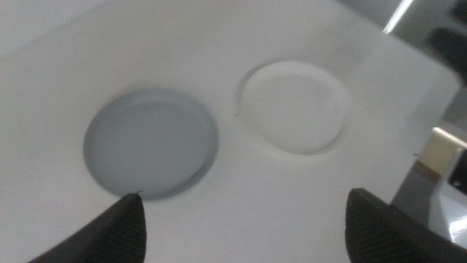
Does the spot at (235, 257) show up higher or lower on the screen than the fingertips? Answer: Lower.
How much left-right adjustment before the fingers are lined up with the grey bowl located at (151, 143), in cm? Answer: 12.7 cm left.
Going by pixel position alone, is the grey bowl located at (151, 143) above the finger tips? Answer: Yes.
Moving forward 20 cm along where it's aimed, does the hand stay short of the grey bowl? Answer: Yes.
